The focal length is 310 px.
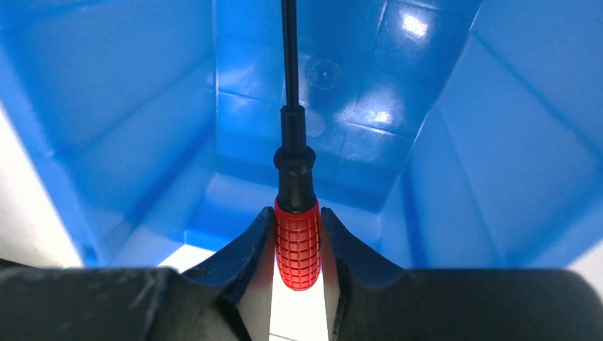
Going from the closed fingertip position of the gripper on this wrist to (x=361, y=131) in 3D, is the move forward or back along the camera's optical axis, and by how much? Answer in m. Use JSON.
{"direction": "forward", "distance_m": 0.040}

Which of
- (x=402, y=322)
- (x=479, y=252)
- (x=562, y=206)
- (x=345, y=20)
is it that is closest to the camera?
(x=402, y=322)

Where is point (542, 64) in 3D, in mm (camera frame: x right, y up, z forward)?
(73, 33, 92)

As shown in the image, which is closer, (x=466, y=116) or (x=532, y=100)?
(x=532, y=100)

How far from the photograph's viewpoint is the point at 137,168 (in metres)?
0.127

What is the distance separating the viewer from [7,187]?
0.297 meters

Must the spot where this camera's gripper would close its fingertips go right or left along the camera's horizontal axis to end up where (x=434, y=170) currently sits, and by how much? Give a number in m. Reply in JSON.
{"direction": "right", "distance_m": 0.067}

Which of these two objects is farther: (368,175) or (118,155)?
(368,175)

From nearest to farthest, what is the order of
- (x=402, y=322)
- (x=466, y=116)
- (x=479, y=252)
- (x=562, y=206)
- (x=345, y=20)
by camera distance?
(x=402, y=322) → (x=562, y=206) → (x=479, y=252) → (x=466, y=116) → (x=345, y=20)

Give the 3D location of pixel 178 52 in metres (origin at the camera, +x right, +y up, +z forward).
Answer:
(-0.055, 0.054, 0.136)

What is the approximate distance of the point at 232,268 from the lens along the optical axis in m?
0.075

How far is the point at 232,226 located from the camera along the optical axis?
0.203 m

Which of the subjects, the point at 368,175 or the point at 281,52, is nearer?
the point at 281,52

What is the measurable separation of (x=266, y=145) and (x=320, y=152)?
3.7 cm

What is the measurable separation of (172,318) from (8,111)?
3.08 inches

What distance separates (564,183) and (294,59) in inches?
3.32

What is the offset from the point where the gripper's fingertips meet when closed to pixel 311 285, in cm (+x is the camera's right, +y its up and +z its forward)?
(0.6, -4.0, 0.7)

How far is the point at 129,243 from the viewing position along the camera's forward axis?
0.136m

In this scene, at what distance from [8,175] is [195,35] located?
0.890 feet

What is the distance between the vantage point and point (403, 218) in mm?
180

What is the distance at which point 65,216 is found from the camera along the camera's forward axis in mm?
102

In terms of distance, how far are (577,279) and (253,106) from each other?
0.584 ft

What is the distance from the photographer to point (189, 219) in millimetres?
199

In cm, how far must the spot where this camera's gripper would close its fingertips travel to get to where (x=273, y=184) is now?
7.9

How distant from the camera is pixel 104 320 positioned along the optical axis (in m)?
0.030

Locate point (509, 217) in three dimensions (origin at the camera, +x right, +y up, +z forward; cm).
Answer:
(6.2, -1.3, 9.1)
